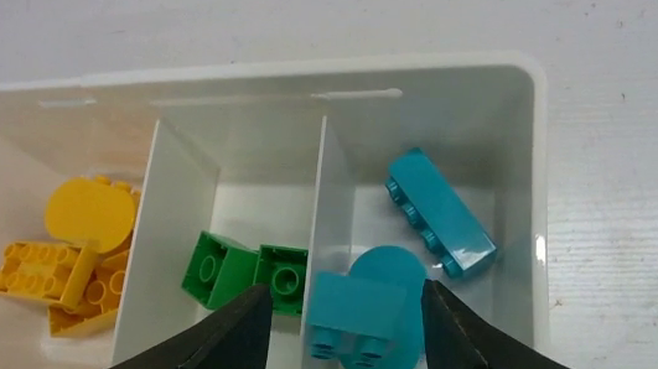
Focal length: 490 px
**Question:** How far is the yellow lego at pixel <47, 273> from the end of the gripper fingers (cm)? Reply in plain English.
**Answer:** The yellow lego at pixel <47, 273> is located 19.2 centimeters from the end effector's fingertips.

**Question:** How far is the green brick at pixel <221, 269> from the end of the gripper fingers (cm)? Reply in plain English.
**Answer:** The green brick at pixel <221, 269> is located 9.9 centimeters from the end effector's fingertips.

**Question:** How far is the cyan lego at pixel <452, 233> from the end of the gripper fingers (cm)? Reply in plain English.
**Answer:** The cyan lego at pixel <452, 233> is located 8.9 centimeters from the end effector's fingertips.

